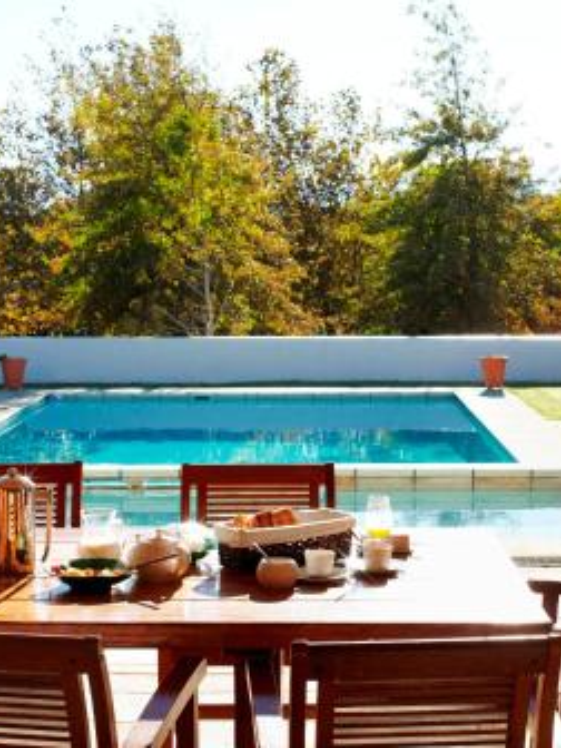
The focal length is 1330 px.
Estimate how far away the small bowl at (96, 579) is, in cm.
316.8
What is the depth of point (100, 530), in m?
3.355
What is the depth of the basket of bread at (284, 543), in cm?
333.2
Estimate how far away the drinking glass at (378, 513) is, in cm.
353.7
